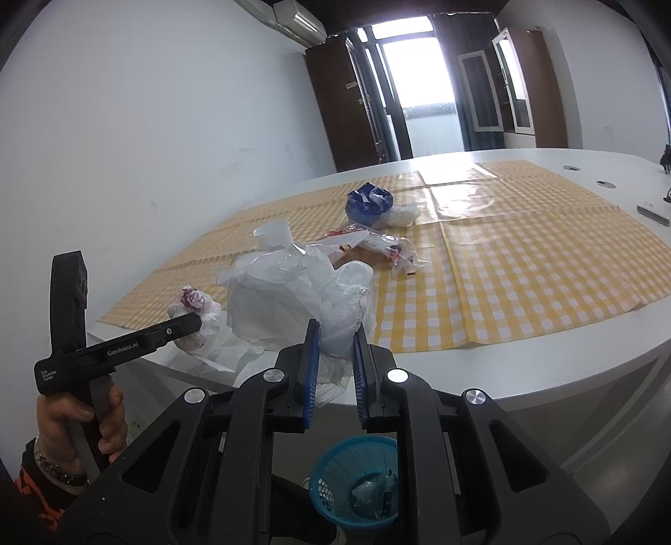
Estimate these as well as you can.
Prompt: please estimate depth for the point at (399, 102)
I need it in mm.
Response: About 2857 millimetres from the camera.

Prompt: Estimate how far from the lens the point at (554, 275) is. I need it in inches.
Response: It's 7.9 inches away.

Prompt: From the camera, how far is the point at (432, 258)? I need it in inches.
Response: Depth: 12.0 inches.

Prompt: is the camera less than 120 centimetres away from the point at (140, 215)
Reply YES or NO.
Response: YES

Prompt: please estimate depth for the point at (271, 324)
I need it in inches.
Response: Roughly 5.2 inches from the viewpoint.

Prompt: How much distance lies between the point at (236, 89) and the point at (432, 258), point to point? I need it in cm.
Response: Approximately 142.2 centimetres.

